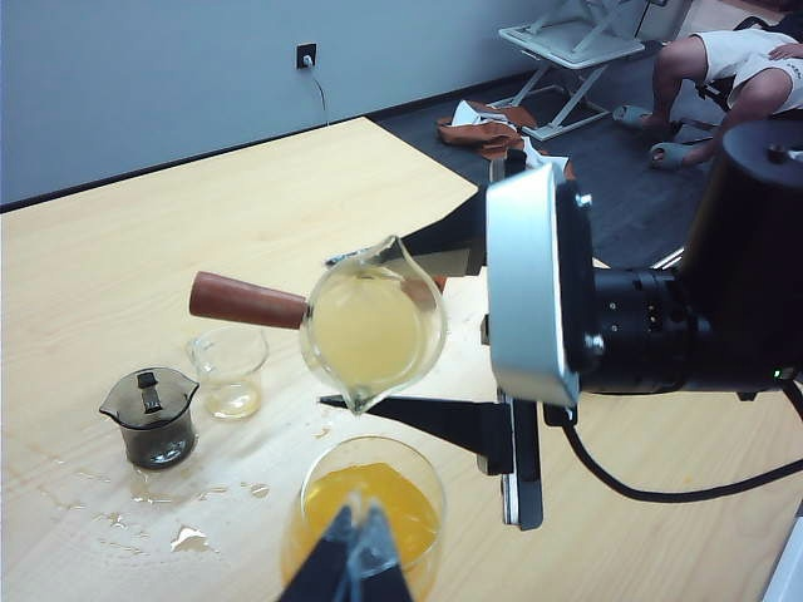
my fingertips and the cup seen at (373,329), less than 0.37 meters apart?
Yes

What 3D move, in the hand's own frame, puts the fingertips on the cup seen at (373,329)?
Left: 0.009 meters, down: 0.048 meters, forward: 0.141 meters

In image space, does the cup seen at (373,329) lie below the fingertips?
No

